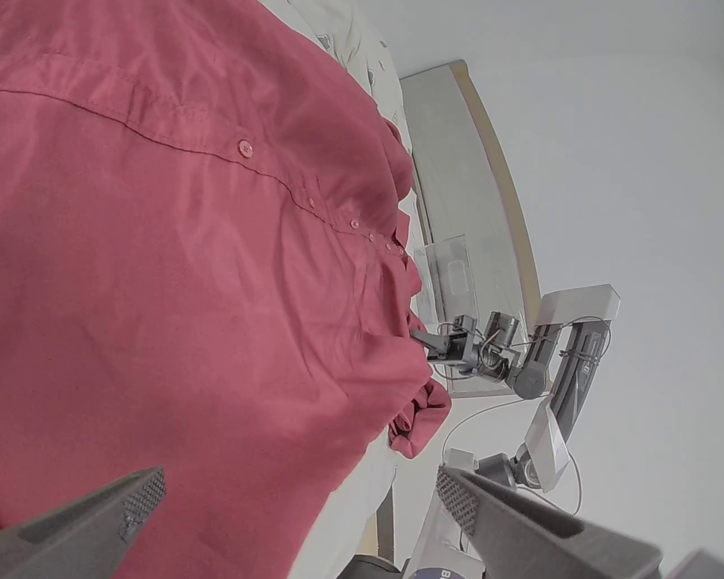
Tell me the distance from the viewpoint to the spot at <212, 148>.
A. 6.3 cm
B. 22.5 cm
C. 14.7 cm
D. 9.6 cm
C.
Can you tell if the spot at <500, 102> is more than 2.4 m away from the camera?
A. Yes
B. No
B.
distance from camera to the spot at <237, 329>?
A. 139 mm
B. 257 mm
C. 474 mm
A.
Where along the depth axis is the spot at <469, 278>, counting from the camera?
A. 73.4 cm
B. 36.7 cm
A.
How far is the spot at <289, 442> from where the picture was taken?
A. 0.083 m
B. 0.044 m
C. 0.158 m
C.
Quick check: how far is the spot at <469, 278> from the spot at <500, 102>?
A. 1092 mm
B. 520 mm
A.
